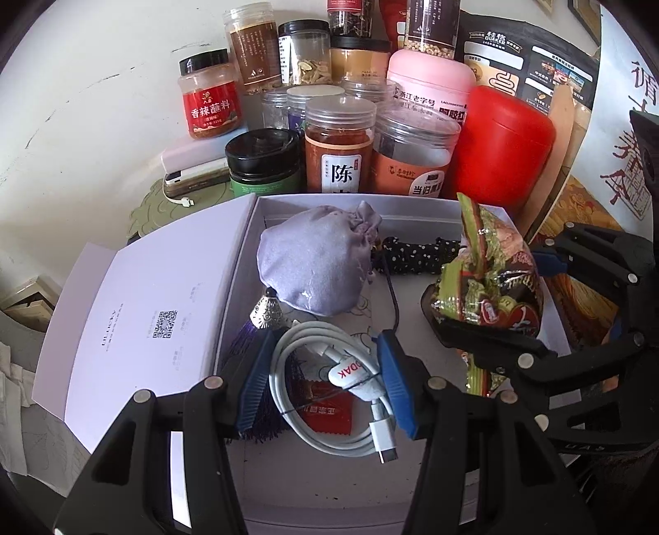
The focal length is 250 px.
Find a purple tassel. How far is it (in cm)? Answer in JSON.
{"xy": [270, 415], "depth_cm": 13.2}
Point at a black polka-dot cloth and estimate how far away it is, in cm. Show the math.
Location: (416, 255)
Endpoints: (416, 274), (417, 244)
Apparent size = sqrt((417 - 416)^2 + (274 - 244)^2) = 30 px
Actual size ≈ 2.6 cm
Distance from the camera = focal length * actual size / apparent size = 250 * 2.6 / 30 = 21.7 cm
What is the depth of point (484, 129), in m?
0.181
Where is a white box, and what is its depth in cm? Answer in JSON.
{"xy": [412, 208], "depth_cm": 20.3}
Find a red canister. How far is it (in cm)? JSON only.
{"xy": [503, 148], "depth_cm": 17.6}
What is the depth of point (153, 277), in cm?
16.6
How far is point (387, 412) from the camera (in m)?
0.105
